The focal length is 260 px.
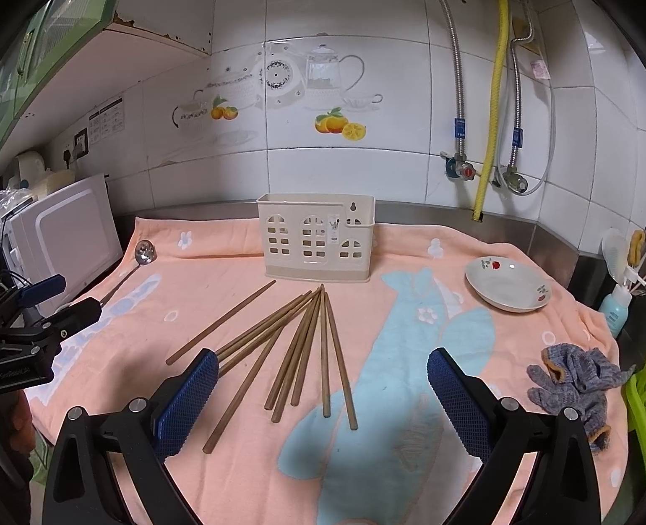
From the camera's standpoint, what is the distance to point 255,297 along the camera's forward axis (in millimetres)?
410

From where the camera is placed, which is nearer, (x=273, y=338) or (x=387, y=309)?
(x=273, y=338)

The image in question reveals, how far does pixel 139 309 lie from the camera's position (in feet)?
1.220

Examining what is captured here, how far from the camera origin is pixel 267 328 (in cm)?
33.9

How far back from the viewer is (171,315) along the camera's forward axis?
0.362 m

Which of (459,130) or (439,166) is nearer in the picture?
(459,130)

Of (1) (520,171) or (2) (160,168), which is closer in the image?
(1) (520,171)

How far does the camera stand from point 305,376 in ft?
0.897

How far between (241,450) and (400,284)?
0.364 meters

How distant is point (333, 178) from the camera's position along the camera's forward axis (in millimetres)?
506

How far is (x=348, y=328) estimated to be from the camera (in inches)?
13.66

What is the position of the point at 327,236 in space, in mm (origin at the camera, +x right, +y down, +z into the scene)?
(8, -42, 415)

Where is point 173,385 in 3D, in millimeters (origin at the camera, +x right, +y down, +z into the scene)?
(-52, 42, 71)

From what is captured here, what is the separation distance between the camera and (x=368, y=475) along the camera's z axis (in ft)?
0.545

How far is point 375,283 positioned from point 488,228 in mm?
297

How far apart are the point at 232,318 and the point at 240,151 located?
0.346 m

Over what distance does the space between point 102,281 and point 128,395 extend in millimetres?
393

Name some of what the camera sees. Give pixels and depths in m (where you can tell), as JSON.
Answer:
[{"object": "towel", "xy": [405, 476], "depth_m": 0.161}, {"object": "grey work glove", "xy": [577, 381]}, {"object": "white saucer", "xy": [508, 289], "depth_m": 0.401}]
